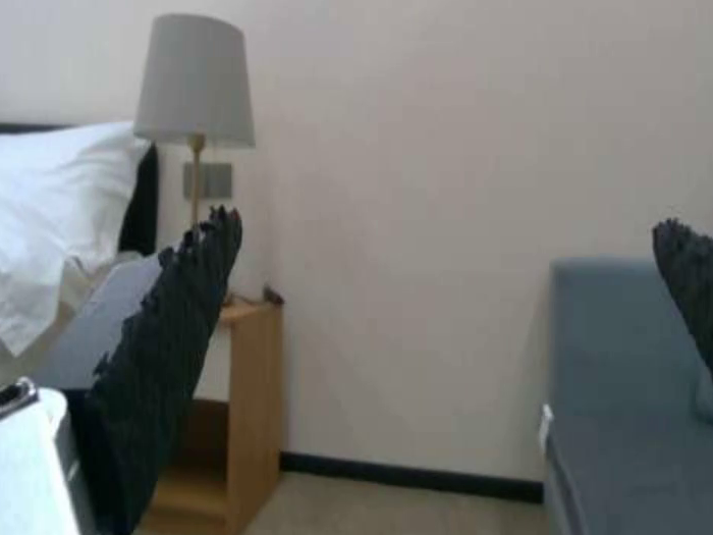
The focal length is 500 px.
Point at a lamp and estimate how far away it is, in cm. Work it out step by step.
Location: (194, 102)
Edges: (135, 123), (252, 114)
Span in the image = sqrt((252 - 135)^2 + (123 - 114)^2) = 117 px
Actual span ≈ 30.0 cm
Distance = focal length * actual span / span in the image = 500 * 30.0 / 117 = 128.2 cm
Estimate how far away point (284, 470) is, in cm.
159.4
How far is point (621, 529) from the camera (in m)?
0.732
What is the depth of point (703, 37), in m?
1.430
